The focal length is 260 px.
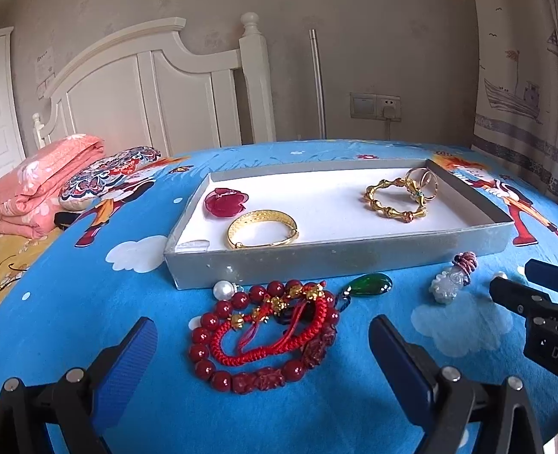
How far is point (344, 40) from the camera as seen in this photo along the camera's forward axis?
0.687m

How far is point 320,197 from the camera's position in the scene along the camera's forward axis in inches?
11.10

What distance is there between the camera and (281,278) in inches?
6.96

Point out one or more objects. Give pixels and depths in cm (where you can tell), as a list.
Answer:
- gold bangle (262, 229)
- gold bead bracelet (392, 198)
- patterned pillow (109, 172): 62.4 cm
- grey tray (332, 260): 17.0 cm
- white headboard (161, 88): 85.0 cm
- green pendant (371, 285): 16.3 cm

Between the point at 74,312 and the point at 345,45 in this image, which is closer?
the point at 74,312

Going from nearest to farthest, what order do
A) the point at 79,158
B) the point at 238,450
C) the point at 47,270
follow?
the point at 238,450 → the point at 47,270 → the point at 79,158

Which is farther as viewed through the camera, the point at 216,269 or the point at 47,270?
the point at 47,270

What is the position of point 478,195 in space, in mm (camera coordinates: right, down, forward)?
(209, -37, 217)

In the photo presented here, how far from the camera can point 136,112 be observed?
91.7 centimetres

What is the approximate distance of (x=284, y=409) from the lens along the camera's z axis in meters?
0.102

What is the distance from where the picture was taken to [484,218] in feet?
0.688

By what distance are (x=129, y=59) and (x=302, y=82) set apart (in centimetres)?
71.6

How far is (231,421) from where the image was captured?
0.097m

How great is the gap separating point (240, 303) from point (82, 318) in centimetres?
12.9

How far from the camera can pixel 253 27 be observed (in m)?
0.680

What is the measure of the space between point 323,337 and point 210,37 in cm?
102.1

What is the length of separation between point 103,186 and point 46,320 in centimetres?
56.5

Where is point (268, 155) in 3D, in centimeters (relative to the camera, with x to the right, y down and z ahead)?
(-1.9, -13.0, 46.8)
